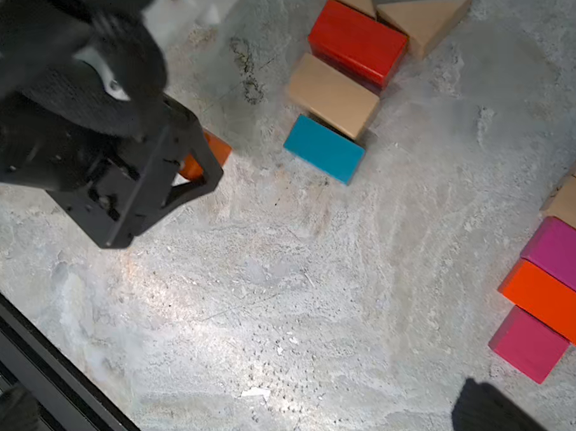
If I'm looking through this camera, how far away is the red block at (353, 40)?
About 0.291 m.
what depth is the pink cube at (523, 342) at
0.260 m, roughly.
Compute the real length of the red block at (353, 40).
I'd say 0.061 m.
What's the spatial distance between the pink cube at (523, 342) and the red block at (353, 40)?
My estimate is 0.206 m.
